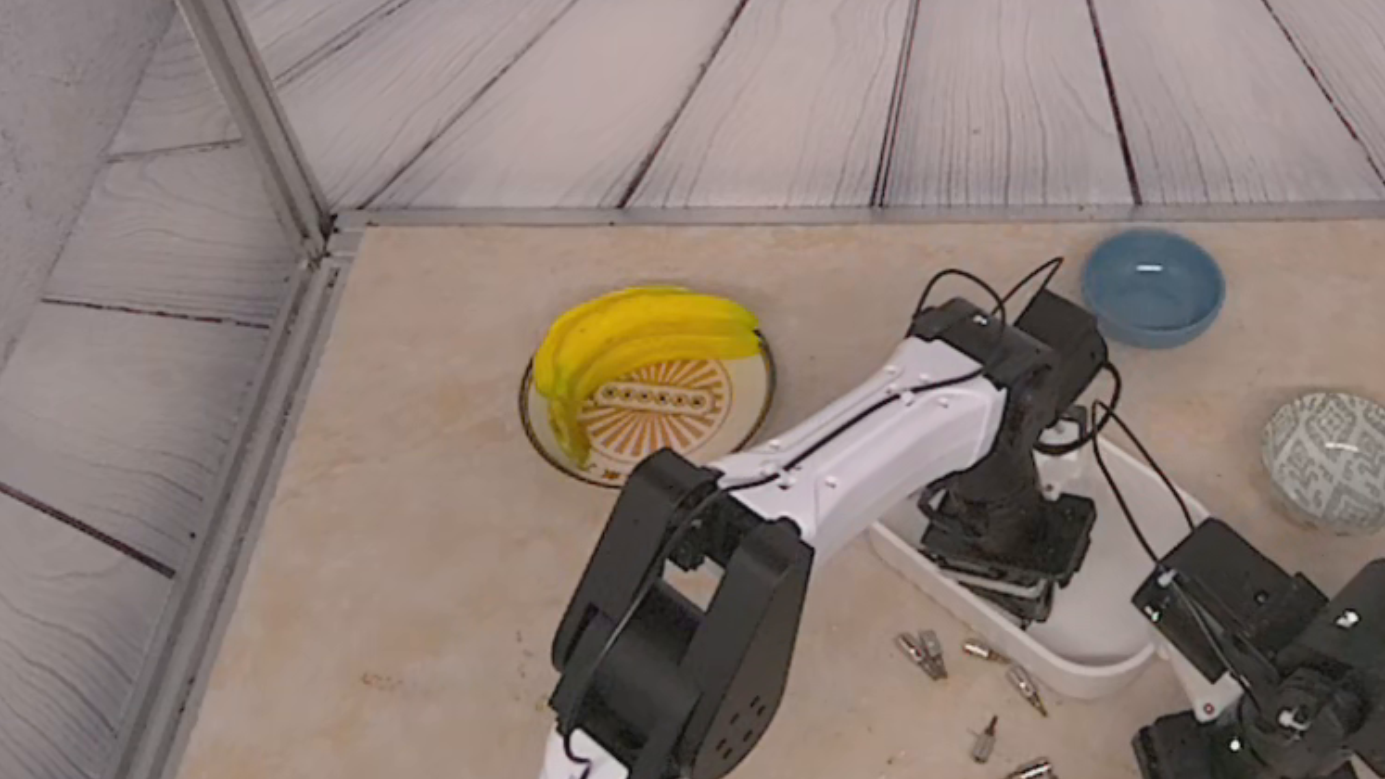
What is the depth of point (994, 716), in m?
0.929
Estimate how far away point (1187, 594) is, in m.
0.687
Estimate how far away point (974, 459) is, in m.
0.749
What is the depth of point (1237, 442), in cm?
107.9
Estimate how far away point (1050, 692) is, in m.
0.936
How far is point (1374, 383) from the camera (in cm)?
111.7
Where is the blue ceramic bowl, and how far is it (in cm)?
(1148, 286), 116.2 cm
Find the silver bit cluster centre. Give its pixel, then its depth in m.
(1020, 683), 0.939 m
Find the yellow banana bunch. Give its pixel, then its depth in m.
(592, 340), 1.075 m
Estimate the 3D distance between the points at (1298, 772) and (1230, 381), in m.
0.472
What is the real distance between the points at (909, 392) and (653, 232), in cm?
59.1
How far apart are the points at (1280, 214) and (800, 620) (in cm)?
77.5
